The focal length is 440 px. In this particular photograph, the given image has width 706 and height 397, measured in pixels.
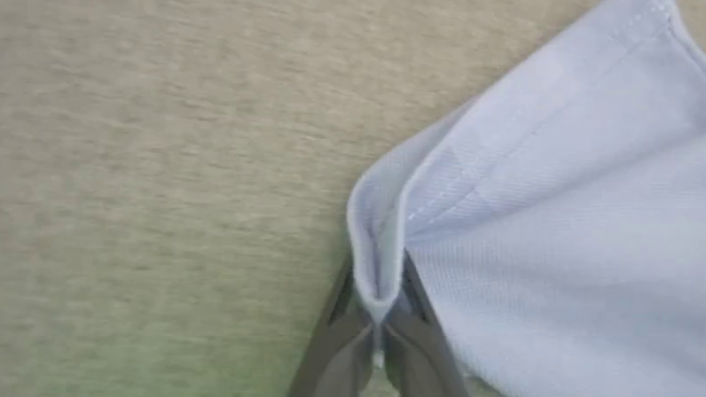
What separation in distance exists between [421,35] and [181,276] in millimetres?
89

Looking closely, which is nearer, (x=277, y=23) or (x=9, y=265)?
(x=9, y=265)

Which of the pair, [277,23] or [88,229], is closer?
[88,229]

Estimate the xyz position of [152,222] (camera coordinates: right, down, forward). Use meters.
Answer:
(-0.043, 0.005, 0.094)

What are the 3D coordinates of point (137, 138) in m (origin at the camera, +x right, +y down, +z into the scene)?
(-0.049, -0.014, 0.099)

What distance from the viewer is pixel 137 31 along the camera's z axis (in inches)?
4.19

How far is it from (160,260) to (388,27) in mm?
84

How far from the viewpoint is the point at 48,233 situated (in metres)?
0.090

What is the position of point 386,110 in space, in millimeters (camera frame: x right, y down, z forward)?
(9, -23, 114)

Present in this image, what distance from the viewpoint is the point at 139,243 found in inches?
3.63

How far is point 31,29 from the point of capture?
10.2 centimetres

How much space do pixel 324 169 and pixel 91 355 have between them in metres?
0.063

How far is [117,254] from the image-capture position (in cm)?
9.1

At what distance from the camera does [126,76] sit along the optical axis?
103 mm

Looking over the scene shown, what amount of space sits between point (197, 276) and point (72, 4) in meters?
0.073

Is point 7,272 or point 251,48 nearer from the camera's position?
point 7,272

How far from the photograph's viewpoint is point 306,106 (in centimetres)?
11.0

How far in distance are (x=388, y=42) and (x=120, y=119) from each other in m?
0.070

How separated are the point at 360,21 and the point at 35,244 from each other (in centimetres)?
9.4

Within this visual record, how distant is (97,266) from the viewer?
3.51 inches

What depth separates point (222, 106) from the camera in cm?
10.5
